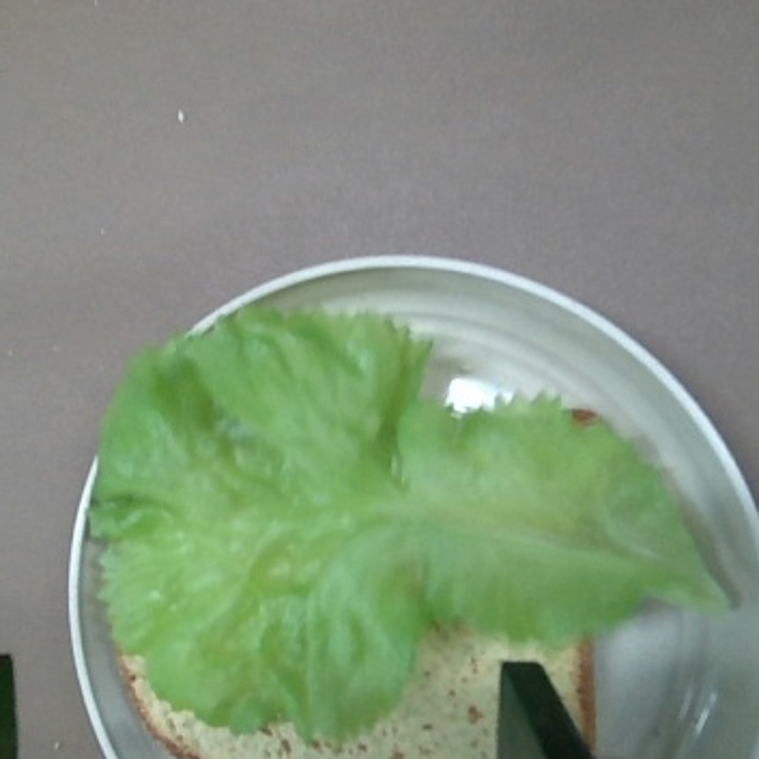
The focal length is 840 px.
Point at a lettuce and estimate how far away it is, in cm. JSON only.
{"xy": [357, 527], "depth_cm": 22.4}
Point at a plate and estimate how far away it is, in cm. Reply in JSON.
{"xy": [702, 656], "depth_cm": 21.8}
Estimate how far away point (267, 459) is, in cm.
22.8
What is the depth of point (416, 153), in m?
0.26
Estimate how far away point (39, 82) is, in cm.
30.4
